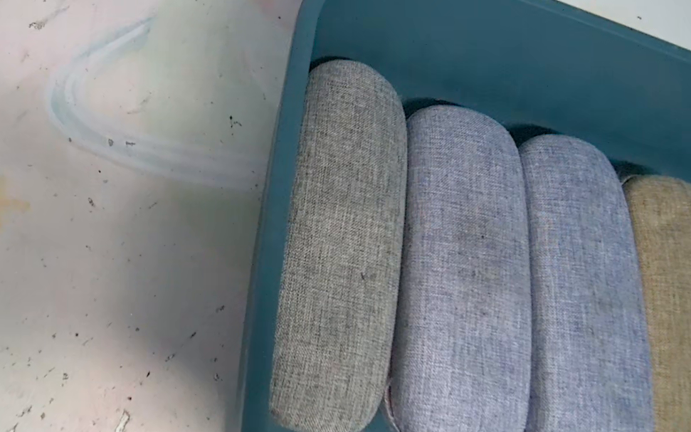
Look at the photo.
What's the depth to the dark teal storage box at (x=564, y=85) (centimeters)? Around 27.4cm
What distance is point (x=303, y=426) from the camera at (centimeters)? Around 18.4cm
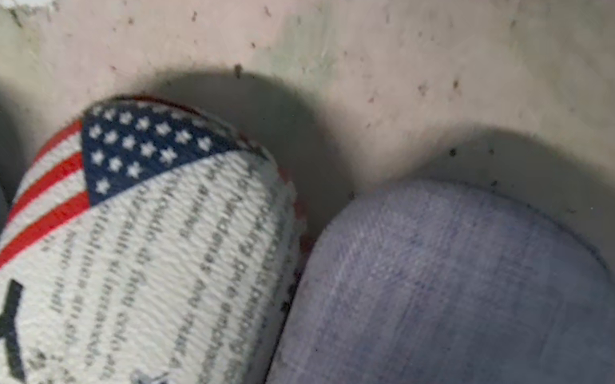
What's the depth to point (x=290, y=377) (centimeters)? Around 8.7cm
What distance is the newspaper-print case at (x=121, y=380) from the camera at (centimeters)? Around 9.2cm
